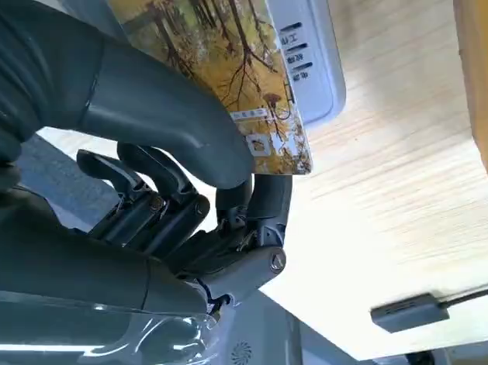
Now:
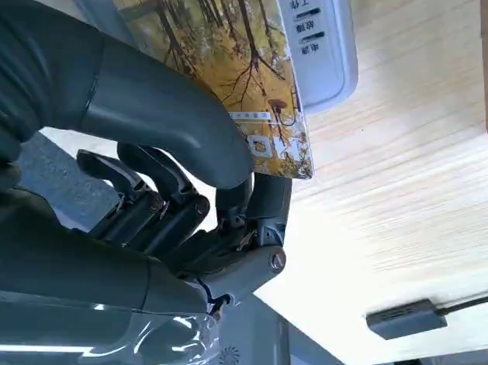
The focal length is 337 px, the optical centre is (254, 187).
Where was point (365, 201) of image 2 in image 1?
[362, 202]
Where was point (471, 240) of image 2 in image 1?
[466, 236]
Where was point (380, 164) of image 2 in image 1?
[374, 169]
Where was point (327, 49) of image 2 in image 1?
[315, 76]
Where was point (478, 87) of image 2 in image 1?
[461, 98]
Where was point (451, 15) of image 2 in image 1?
[430, 37]
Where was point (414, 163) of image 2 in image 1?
[406, 167]
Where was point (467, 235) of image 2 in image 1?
[462, 231]
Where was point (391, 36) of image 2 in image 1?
[377, 56]
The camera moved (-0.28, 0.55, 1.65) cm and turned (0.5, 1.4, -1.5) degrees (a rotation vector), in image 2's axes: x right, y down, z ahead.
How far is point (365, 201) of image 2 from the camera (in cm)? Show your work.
In image 1: (362, 202)
Lens distortion: small
With the camera's turn undone = (362, 202) rotated by (-0.5, -1.4, 1.5) degrees = (353, 208)
Shift in x = 353 − 365 = -12 px
Pixels from centre = 353 − 254 = 99 px
Depth = (focal length × move right − pixels from centre × move ahead) ÷ shift = (337 × (-0.28) − 99 × 1.65) ÷ (-12) = (-94.36 − 163.35) ÷ (-12) = -257.71 ÷ (-12) = 21.5 cm
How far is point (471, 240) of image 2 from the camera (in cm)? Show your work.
In image 1: (466, 236)
Lens distortion: small
With the camera's turn undone = (466, 236) rotated by (-0.5, -1.4, 1.5) degrees = (454, 244)
Shift in x = 454 − 471 = -17 px
Pixels from centre = 454 − 254 = 200 px
Depth = (focal length × move right − pixels from centre × move ahead) ÷ shift = (337 × (-0.28) − 200 × 1.65) ÷ (-17) = (-94.36 − 330) ÷ (-17) = -424.36 ÷ (-17) = 25.0 cm
